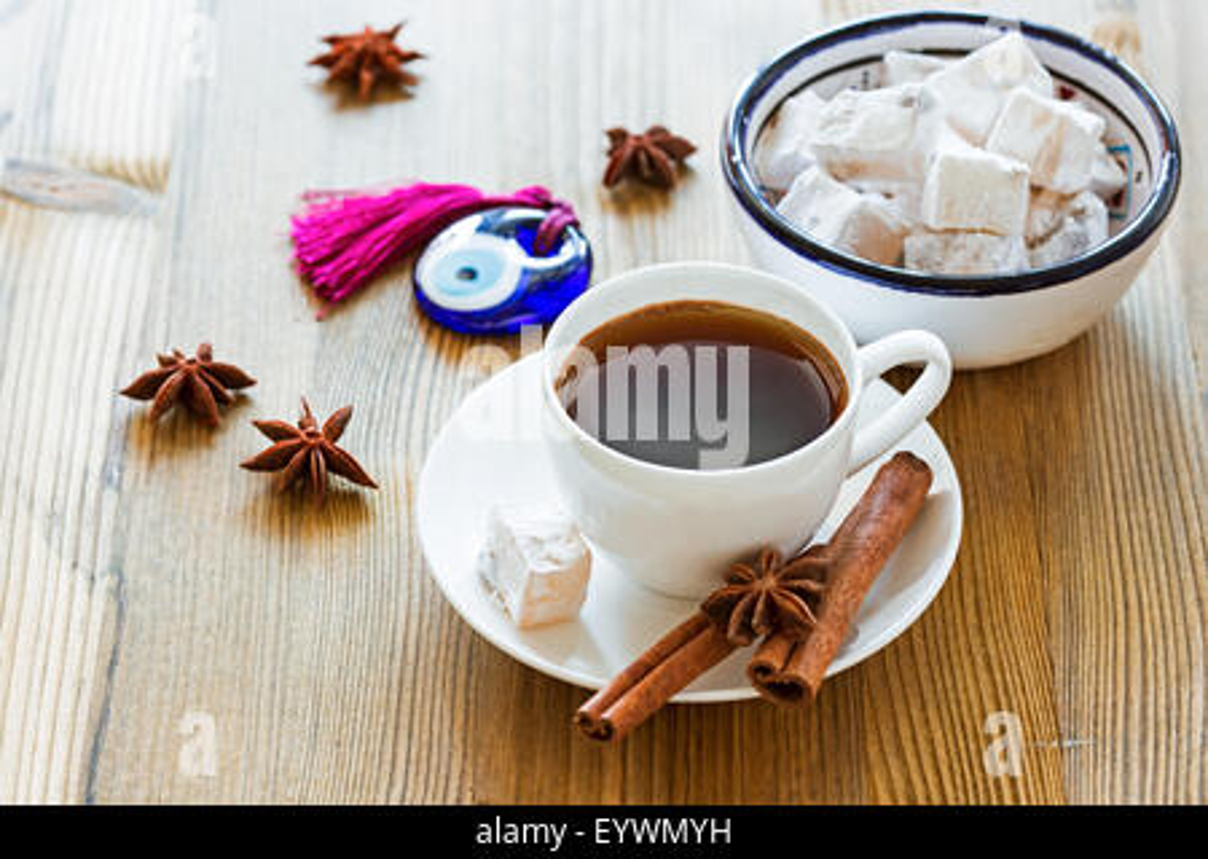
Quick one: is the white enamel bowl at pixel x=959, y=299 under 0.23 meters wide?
Yep.
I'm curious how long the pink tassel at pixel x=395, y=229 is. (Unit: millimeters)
I make the pink tassel at pixel x=395, y=229 about 76 millimeters.
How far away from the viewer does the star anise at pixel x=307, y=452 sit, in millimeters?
599 millimeters or so.
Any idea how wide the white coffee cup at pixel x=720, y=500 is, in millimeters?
Looks like 65 millimeters.
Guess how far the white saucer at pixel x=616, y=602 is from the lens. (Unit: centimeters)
Its depth is about 56.0 centimeters.
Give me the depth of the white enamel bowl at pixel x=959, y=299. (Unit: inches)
Estimated at 23.4 inches.
